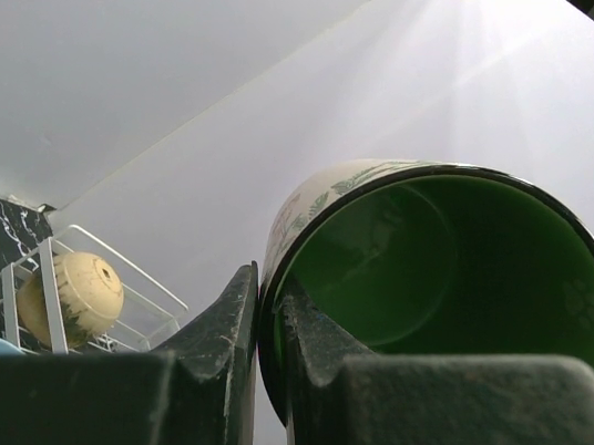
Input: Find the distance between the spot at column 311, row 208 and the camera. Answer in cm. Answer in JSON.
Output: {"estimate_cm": 12.8}
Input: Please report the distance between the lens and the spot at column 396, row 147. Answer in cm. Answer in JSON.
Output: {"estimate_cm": 73.8}
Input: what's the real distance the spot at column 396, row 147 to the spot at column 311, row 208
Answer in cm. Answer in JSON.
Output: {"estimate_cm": 64.2}
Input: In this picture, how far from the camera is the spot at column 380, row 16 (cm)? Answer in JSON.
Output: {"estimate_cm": 80.5}
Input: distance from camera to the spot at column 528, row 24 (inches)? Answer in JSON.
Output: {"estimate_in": 29.6}
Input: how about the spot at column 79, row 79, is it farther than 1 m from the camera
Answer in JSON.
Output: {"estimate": false}
